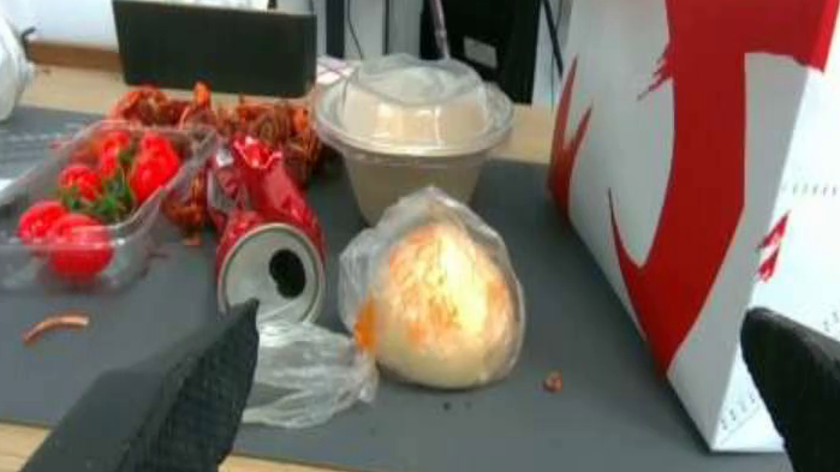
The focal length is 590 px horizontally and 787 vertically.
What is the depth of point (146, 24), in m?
0.703
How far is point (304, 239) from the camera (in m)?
0.345
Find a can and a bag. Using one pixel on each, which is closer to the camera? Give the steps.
Can: at (268, 261), depth ≈ 34.9 cm
Bag: at (793, 36), depth ≈ 22.2 cm
Depths: 22.2 < 34.9
Closer to the camera: bag
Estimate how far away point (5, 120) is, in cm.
58.9
